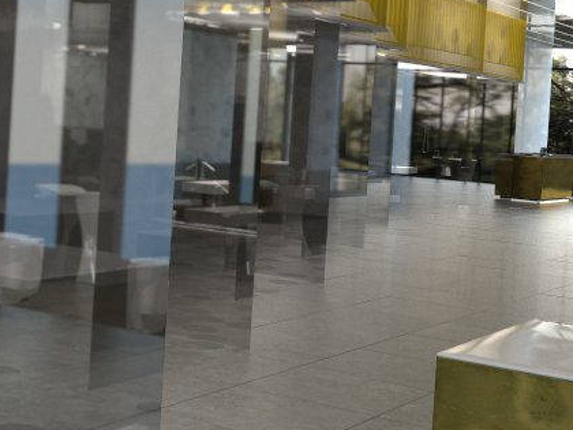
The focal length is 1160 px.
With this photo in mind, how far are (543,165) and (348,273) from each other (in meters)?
24.2

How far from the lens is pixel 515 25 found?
38.8 m

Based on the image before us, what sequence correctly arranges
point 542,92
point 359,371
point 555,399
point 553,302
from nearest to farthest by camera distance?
point 555,399, point 359,371, point 553,302, point 542,92

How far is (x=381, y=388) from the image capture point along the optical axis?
1021cm

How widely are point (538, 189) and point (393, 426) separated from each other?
32561mm

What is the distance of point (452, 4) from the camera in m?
32.9

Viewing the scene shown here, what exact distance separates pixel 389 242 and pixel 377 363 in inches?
462

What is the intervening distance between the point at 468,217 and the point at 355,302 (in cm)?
1658

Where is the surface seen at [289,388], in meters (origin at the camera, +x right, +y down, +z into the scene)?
(-0.01, 1.41, 9.85)

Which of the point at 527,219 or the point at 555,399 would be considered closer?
the point at 555,399

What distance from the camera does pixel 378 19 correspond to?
68.3 ft

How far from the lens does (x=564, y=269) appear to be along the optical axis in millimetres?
20629

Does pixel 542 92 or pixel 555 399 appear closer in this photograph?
pixel 555 399

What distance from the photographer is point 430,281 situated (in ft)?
57.4

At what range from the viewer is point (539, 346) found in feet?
20.2

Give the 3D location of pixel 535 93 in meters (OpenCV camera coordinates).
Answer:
(9.81, -4.99, 49.35)

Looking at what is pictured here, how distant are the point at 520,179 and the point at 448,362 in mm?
35829

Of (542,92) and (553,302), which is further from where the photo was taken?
(542,92)

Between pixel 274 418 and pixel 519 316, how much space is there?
6791 millimetres

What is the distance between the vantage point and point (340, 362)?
36.5 feet

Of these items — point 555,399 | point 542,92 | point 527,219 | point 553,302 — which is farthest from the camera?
point 542,92

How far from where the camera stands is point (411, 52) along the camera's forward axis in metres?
30.7

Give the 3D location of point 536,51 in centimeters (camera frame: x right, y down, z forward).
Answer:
(984, -666, 4905)
